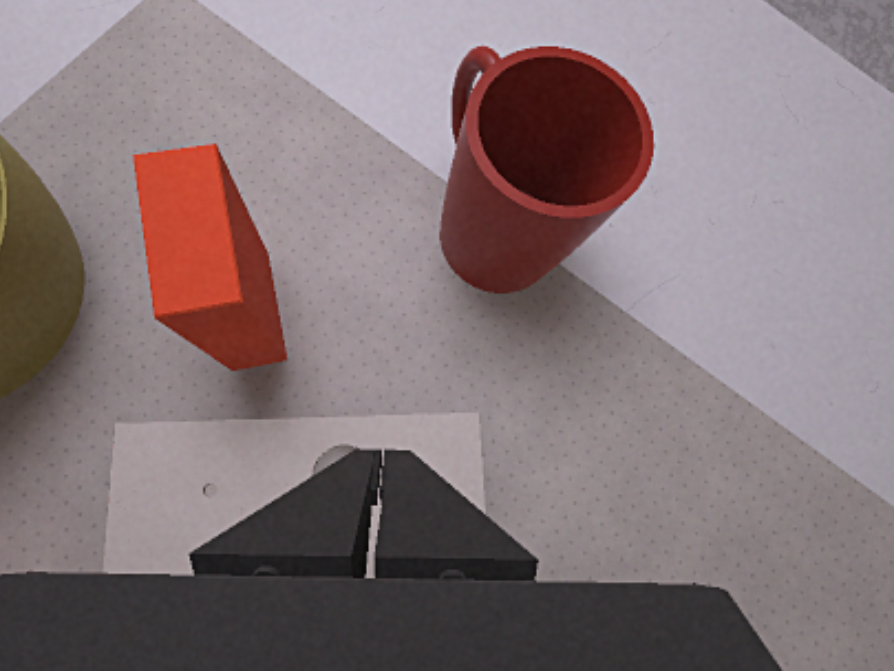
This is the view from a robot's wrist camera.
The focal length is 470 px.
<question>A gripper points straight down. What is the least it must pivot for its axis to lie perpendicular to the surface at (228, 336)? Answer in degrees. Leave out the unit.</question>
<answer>90</answer>
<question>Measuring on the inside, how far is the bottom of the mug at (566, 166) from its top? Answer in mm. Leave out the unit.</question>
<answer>87</answer>
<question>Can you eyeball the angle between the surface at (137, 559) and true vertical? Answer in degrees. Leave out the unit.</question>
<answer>90</answer>
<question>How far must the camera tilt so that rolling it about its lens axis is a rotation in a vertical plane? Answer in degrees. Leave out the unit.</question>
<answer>72</answer>
